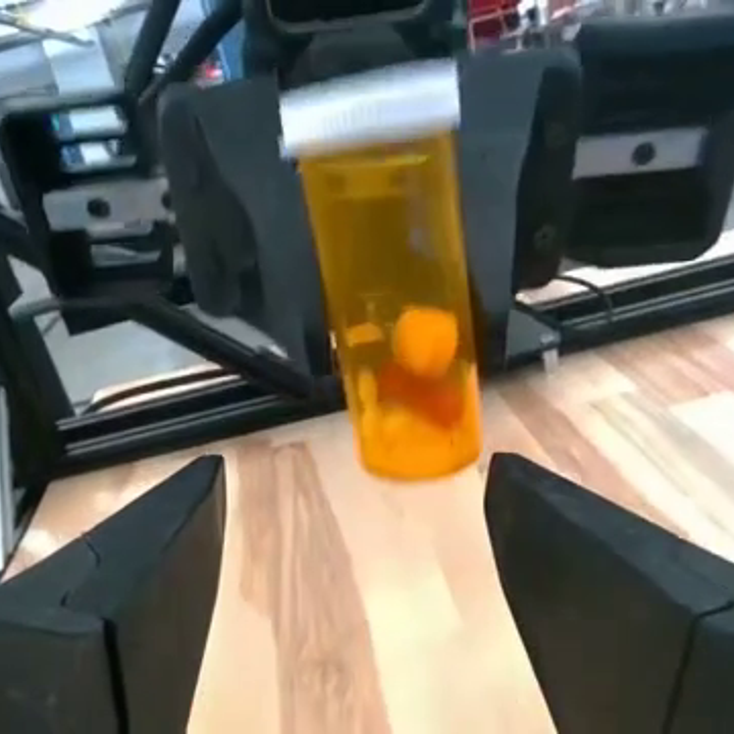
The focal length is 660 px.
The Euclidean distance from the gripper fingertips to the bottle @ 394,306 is 30 mm.
